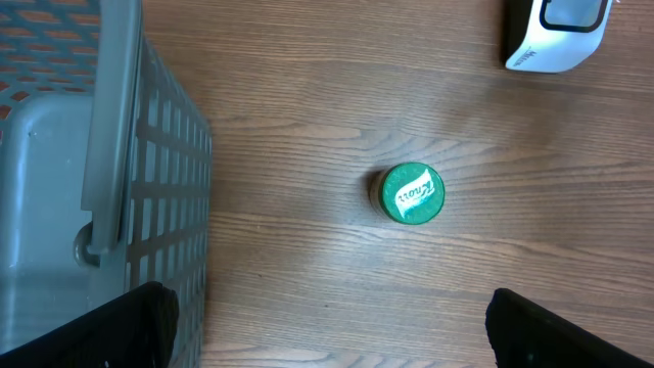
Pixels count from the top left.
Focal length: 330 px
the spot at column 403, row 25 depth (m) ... 0.435
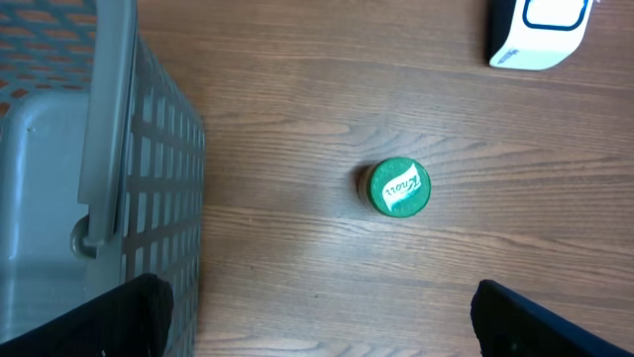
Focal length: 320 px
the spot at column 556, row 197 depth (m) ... 0.433
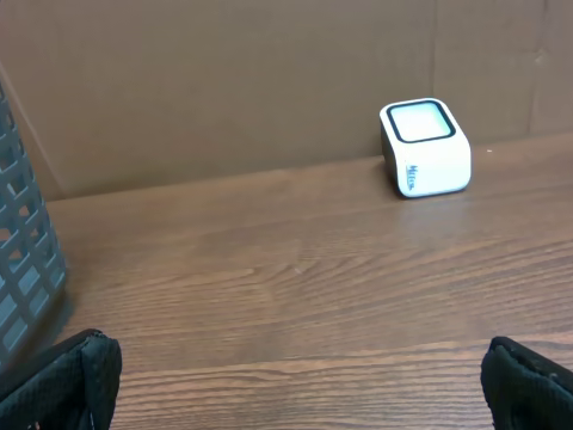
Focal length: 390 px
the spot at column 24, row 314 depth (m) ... 0.311
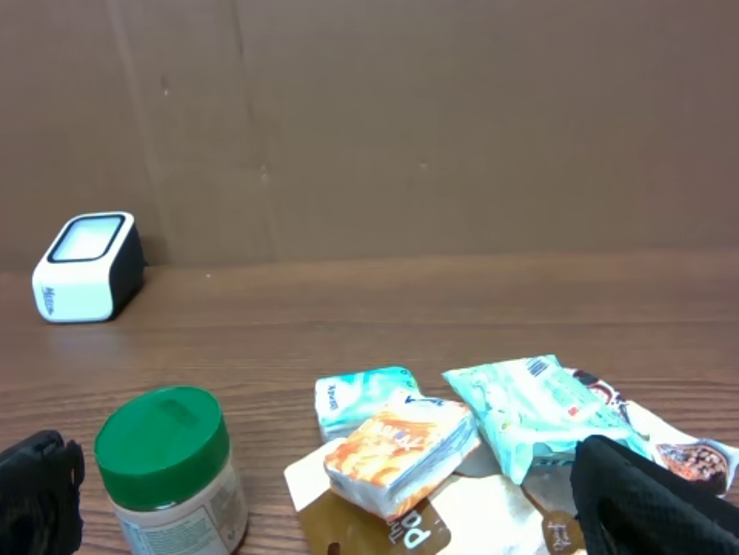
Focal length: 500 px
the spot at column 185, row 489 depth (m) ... 0.234
